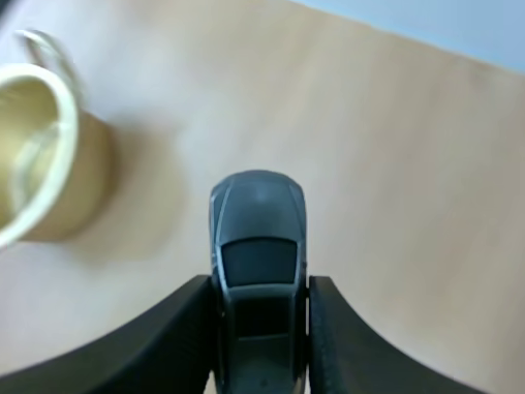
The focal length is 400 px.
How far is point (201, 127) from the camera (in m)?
0.358
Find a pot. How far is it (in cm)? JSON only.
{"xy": [21, 152], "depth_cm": 40.7}
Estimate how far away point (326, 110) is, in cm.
32.0
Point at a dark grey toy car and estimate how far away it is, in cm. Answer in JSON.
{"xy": [258, 282], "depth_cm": 10.4}
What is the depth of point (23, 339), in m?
0.366
